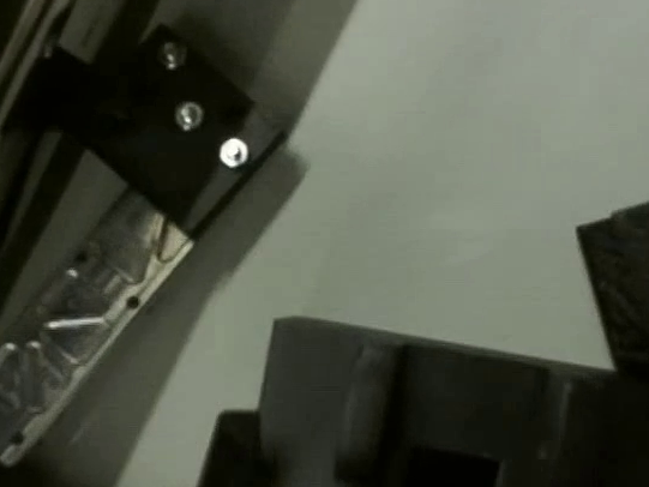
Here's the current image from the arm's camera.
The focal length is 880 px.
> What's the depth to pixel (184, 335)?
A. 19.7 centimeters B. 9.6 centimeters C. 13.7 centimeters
A
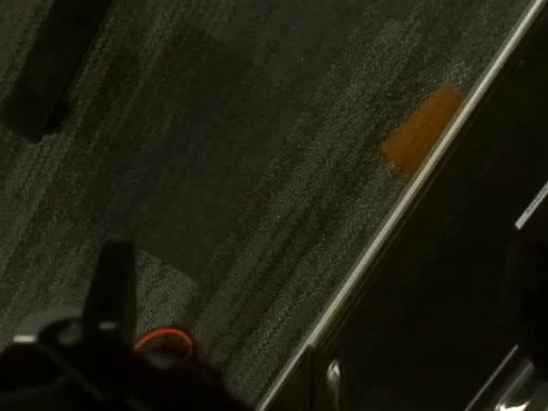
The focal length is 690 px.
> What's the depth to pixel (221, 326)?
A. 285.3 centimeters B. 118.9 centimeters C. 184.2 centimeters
B
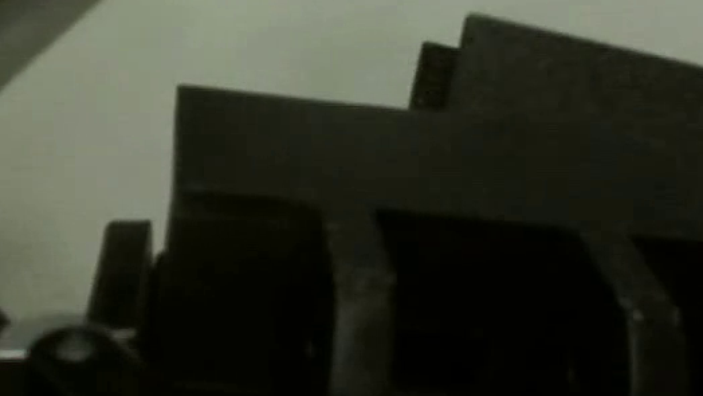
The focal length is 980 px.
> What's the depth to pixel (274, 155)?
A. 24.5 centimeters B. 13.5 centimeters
B
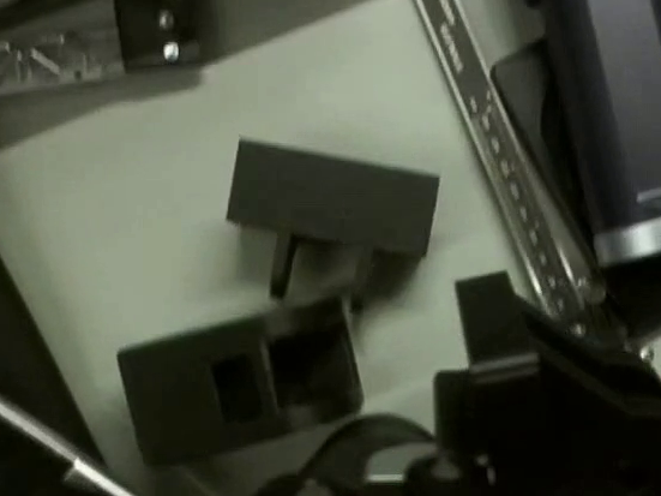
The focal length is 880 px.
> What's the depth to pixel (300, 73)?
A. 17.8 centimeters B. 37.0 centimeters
B
